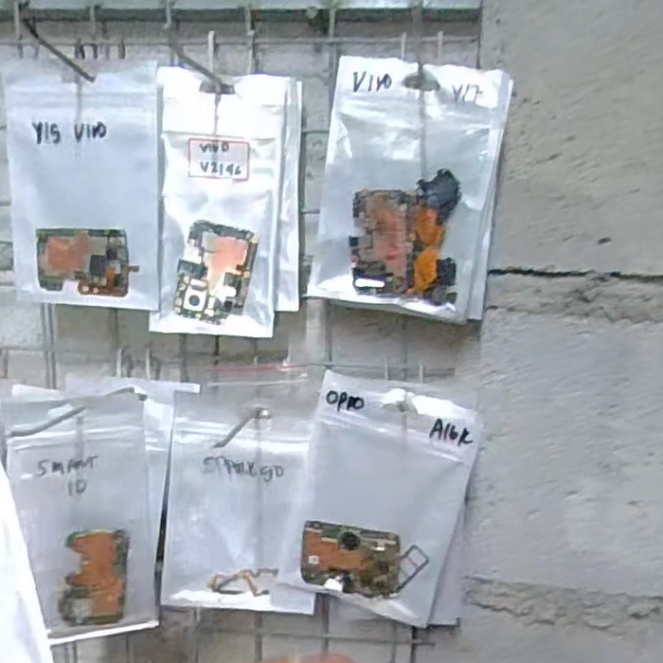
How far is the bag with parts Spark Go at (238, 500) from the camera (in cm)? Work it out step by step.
Opposite edges: (239, 387), (239, 609)
Actual size ≈ 15.2 cm
Size in pixels = 609 − 387 = 222 px
Focal length ≈ 630 px
Depth = focal length × actual size / size in pixels = 630 × 15.2 / 222 = 43.1 cm
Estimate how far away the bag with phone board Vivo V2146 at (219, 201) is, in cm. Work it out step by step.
Opposite edges: (234, 78), (219, 336)
Actual size ≈ 17.0 cm
Size in pixels = √((234 − 219)² + (336 − 78)²) = 258 px
Depth = focal length × actual size / size in pixels = 630 × 17.0 / 258 = 41.5 cm
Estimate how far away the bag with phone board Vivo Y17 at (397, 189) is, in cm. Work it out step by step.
Opposite edges: (431, 64), (397, 311)
Actual size ≈ 16.0 cm
Size in pixels = √((431 − 397)² + (311 − 64)²) = 249 px
Depth = focal length × actual size / size in pixels = 630 × 16.0 / 249 = 40.5 cm
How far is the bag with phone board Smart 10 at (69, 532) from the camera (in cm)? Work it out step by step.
Opposite edges: (69, 395), (93, 637)
Actual size ≈ 16.3 cm
Size in pixels = √((93 − 69)² + (637 − 395)²) = 243 px
Depth = focal length × actual size / size in pixels = 630 × 16.3 / 243 = 42.3 cm
